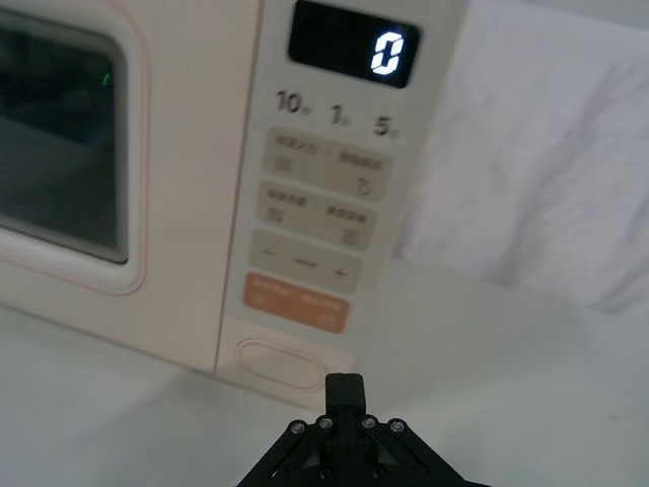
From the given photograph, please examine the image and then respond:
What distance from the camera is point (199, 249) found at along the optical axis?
21.7cm

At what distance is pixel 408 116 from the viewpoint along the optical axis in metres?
0.168

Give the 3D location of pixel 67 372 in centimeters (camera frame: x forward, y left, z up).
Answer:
(24.9, 16.4, -7.8)

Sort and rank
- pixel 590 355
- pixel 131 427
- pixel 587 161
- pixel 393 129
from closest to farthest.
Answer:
1. pixel 393 129
2. pixel 131 427
3. pixel 590 355
4. pixel 587 161

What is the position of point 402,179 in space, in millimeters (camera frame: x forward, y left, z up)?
(180, -33, 32)

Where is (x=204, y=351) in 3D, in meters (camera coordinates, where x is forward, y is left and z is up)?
(0.249, 0.077, -0.064)

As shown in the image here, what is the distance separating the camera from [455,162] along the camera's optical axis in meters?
0.508

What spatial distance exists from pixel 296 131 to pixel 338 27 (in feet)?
0.147

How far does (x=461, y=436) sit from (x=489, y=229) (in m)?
0.329

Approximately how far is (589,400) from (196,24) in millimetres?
398

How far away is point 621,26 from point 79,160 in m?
0.536

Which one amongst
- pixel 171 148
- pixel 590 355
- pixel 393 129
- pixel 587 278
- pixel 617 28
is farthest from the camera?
pixel 587 278

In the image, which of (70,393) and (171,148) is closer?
(171,148)

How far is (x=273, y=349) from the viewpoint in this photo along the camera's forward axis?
23.6 cm

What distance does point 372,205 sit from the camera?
187mm

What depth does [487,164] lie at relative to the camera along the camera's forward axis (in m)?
0.503

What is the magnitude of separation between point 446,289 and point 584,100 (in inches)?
10.69

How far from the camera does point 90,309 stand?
25.7cm

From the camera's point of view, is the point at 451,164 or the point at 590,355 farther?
the point at 451,164

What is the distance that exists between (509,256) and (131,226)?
0.485 meters

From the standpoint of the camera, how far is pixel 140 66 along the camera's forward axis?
18.2 cm

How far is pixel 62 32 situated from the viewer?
7.19 inches

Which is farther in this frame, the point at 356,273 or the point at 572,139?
the point at 572,139
